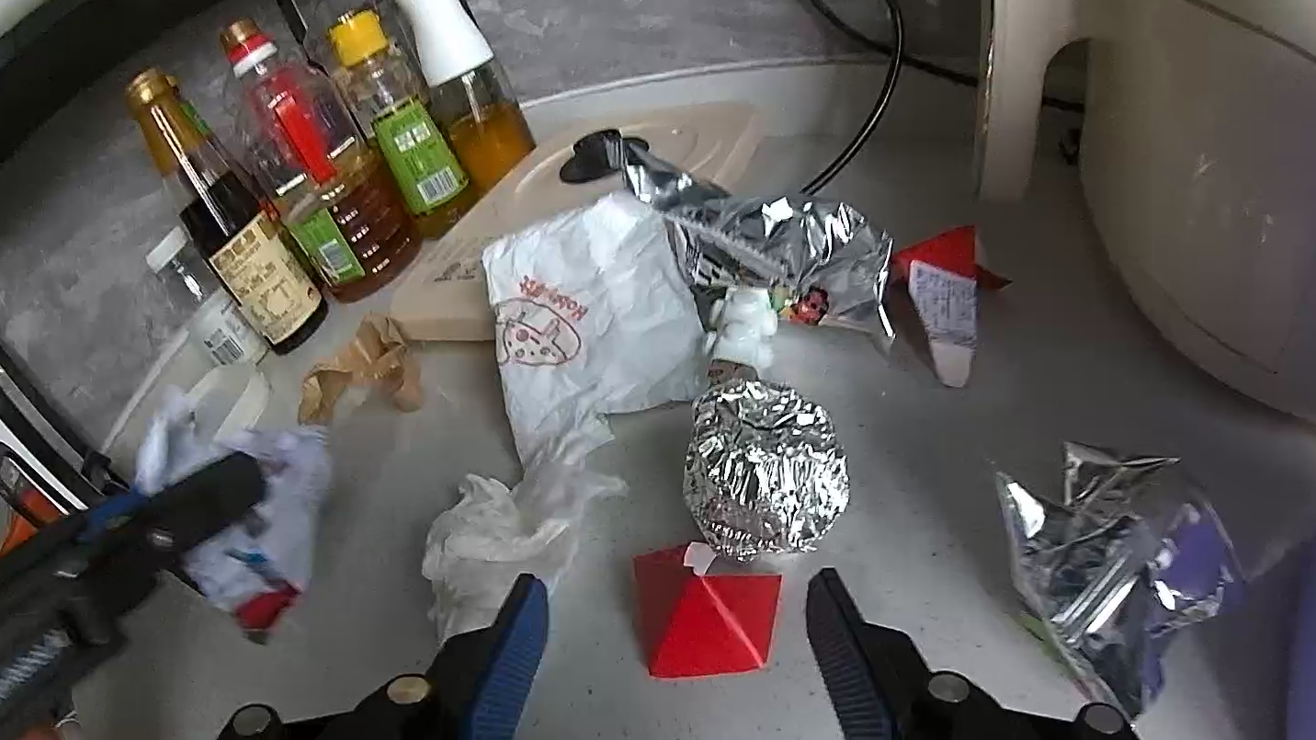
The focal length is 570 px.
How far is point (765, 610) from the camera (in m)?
0.136
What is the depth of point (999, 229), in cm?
22.5
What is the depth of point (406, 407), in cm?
25.1
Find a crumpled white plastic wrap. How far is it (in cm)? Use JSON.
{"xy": [510, 531], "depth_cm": 17.7}
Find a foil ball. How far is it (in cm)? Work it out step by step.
Position in the image: (767, 476)
Edge pixels: (747, 379), (778, 554)
Span in the image = sqrt((778 - 747)^2 + (554 - 379)^2) = 178 px
True span ≈ 4.9 cm
Distance from the camera = focal length * true span / span in the image = 570 * 4.9 / 178 = 15.7 cm
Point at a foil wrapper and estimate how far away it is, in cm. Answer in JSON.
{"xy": [1117, 568], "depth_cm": 8.7}
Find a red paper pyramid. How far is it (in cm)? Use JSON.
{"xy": [708, 614], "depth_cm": 12.9}
